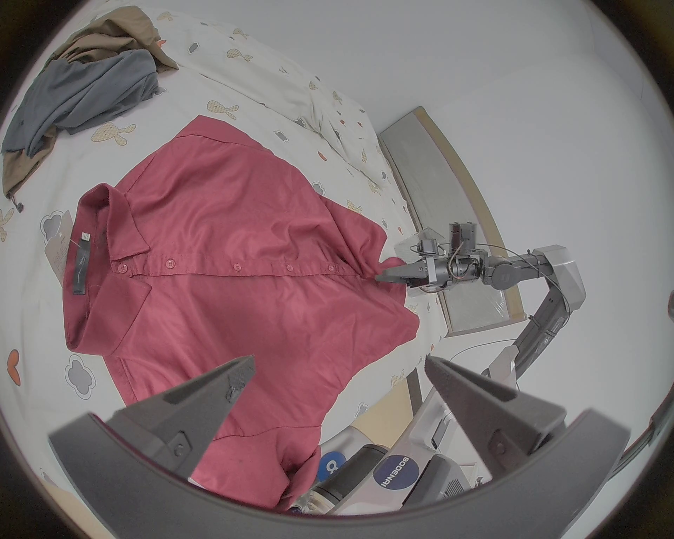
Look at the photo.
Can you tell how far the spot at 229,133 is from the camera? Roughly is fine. It's 9 in away.
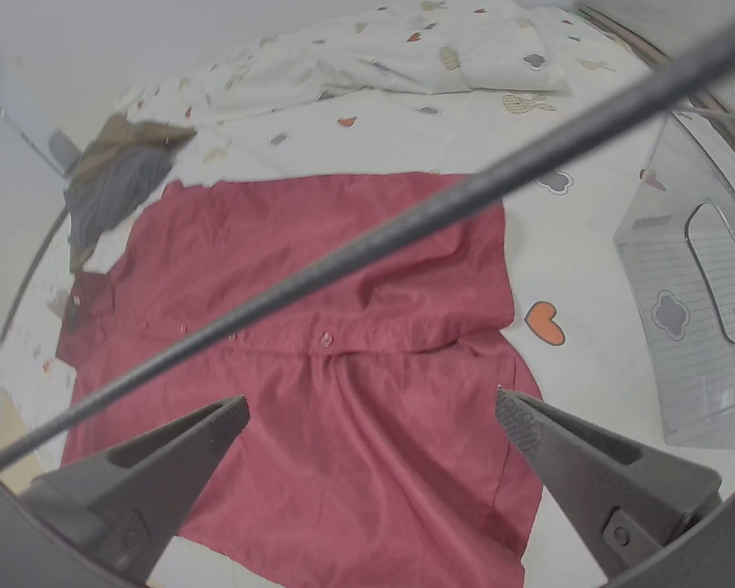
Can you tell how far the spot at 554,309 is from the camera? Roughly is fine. It's 9 in away.
